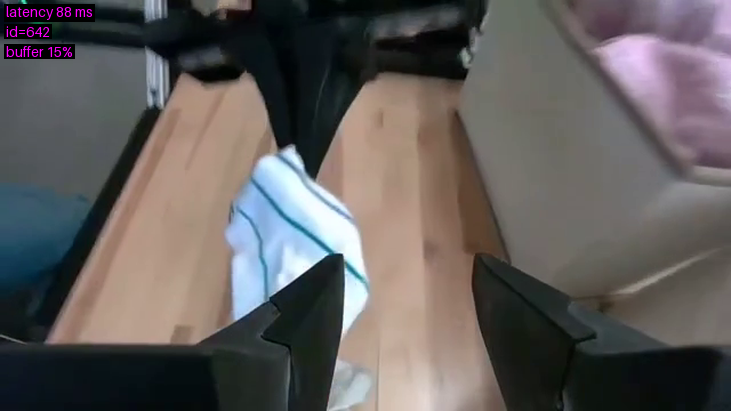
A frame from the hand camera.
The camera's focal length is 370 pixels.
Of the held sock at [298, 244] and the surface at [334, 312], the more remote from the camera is the held sock at [298, 244].
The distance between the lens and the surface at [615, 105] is 23.6 centimeters.
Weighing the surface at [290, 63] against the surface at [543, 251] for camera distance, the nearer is the surface at [290, 63].
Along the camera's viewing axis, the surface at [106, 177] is 40.0 centimeters out.
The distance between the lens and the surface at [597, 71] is 24.7 centimeters.
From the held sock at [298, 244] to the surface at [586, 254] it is 22.7 centimeters.
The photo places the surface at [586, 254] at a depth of 27.7 centimeters.
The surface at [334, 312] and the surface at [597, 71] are 25.5 centimeters apart.
